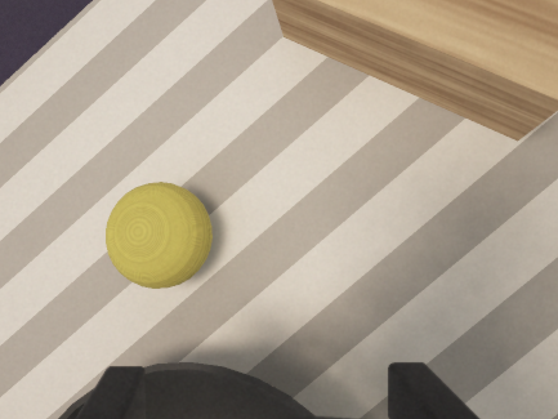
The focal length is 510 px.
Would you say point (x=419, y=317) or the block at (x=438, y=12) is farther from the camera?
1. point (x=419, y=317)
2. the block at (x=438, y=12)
1
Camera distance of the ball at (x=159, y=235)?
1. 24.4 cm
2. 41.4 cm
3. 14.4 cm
1
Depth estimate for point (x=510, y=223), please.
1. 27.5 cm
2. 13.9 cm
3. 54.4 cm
1
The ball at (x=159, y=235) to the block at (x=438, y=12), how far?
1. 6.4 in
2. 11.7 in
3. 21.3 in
1
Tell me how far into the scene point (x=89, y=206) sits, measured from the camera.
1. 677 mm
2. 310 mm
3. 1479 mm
2
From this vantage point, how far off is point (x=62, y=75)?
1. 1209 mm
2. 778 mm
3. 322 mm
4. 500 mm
3
